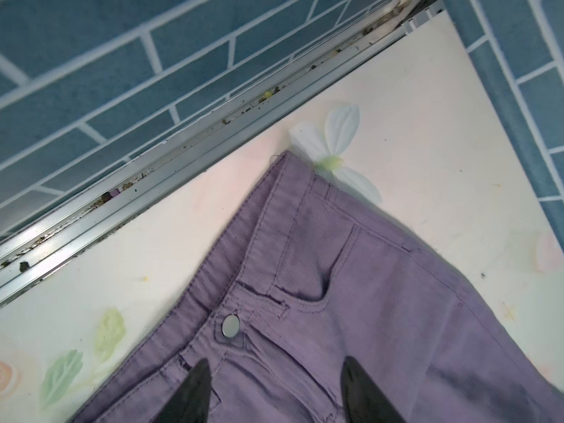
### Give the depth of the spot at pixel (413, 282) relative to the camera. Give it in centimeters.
27.5

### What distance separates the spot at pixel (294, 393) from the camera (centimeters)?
22.8

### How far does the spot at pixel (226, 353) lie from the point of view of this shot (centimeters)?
21.6

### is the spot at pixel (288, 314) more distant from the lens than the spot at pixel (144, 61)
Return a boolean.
true

